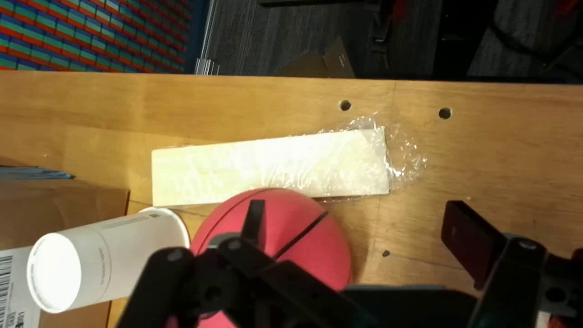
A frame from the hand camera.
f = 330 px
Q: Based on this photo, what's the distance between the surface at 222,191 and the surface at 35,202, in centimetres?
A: Roughly 15.5 cm.
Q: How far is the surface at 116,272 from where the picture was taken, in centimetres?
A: It's 27.0 cm away.
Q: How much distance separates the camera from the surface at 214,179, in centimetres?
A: Its depth is about 30.0 cm.
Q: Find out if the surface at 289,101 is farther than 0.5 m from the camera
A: No.
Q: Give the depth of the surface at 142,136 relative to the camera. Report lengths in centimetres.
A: It's 37.1 cm away.
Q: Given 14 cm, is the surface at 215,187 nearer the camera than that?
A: No.
